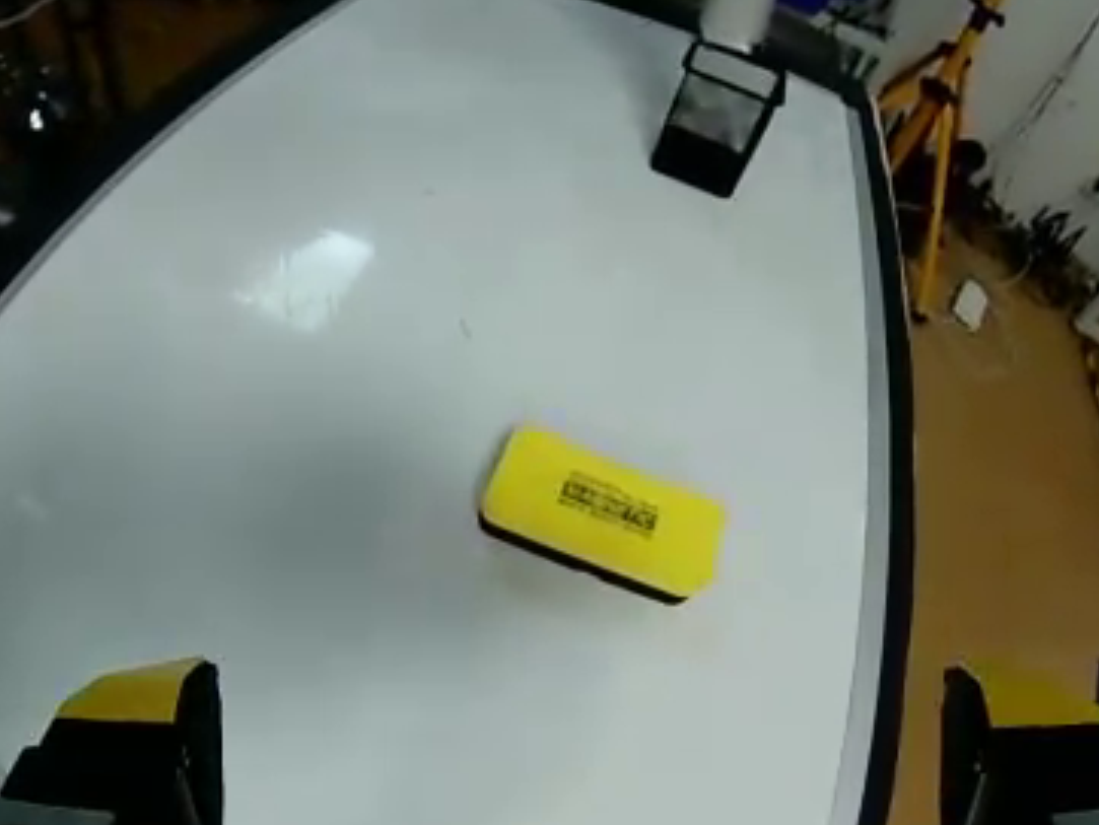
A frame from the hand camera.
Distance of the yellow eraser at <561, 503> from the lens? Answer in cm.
29.1 centimeters
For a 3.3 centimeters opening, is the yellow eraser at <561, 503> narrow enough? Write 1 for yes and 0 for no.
0
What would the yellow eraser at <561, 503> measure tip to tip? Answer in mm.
109 millimeters
